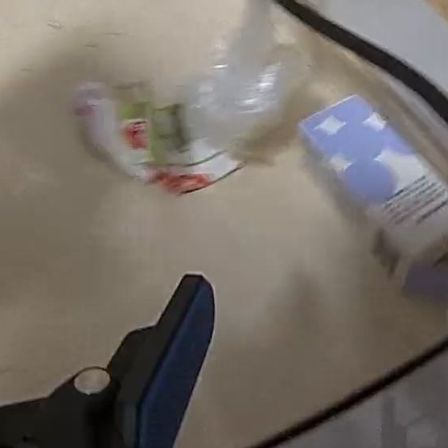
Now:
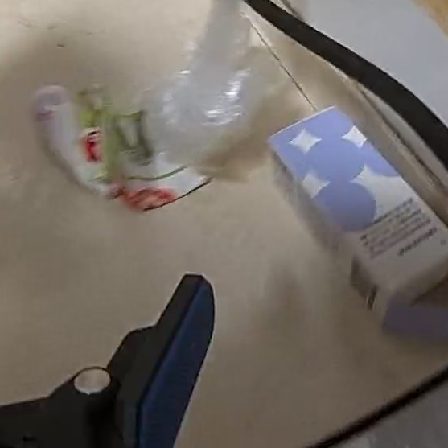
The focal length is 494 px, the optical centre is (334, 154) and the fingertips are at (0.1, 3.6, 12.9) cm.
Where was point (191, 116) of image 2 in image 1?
[228, 106]
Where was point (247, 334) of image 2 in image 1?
[275, 305]
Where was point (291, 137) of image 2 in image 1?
[318, 122]
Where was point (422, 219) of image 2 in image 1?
[438, 190]
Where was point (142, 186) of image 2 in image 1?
[180, 171]
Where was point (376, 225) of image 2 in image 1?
[396, 198]
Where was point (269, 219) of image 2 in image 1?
[298, 198]
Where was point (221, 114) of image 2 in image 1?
[255, 103]
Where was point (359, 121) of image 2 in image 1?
[378, 107]
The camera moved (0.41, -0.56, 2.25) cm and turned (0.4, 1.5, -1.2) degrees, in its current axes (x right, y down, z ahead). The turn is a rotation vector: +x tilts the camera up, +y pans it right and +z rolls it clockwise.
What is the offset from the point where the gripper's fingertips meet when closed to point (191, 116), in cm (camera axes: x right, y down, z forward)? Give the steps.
Same point in image 1: (228, 106)
Lens distortion: too large to triangulate
Estimated depth ≈ 19.5 cm
Right of the camera ≈ -5.8 cm
Down from the camera ≈ -1.6 cm
Offset = (right, down, depth) - fingertips = (-5.8, -1.6, 19.5) - (0.1, 3.6, 12.9) = (-5.9, -5.2, 6.6) cm
Between the fingers? no
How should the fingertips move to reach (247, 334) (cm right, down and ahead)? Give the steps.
Same point in image 1: (275, 305)
Lens distortion: too large to triangulate
Estimated depth ≈ 18.6 cm
Right of the camera ≈ -3.5 cm
Down from the camera ≈ 7.2 cm
Offset = (right, down, depth) - fingertips = (-3.5, 7.2, 18.6) - (0.1, 3.6, 12.9) = (-3.6, 3.6, 5.7) cm
Between the fingers? no
